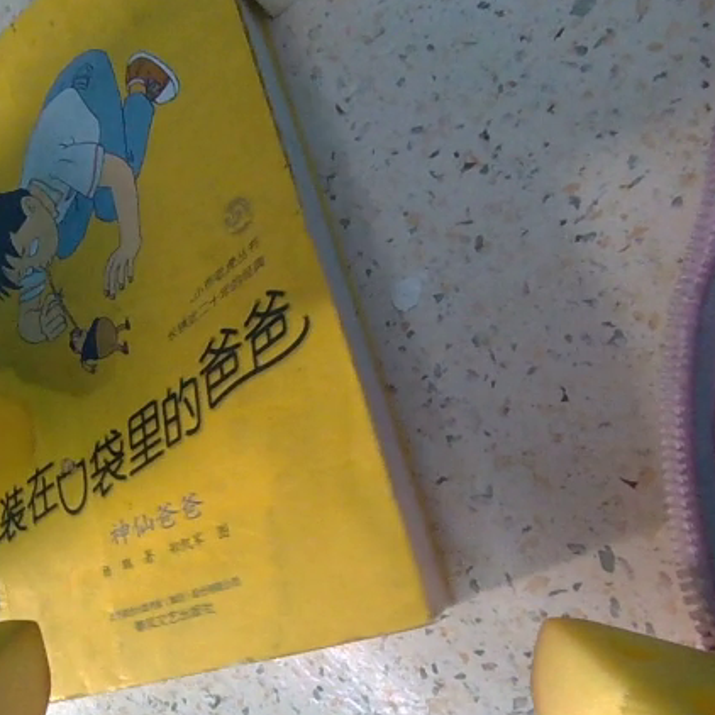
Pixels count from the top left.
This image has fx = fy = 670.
quick check: the yellow book located at (214, 510) left or right of the tool tip
left
how much further forward from the jaw tips to the yellow book located at (214, 510)
Use centimeters.
7.1
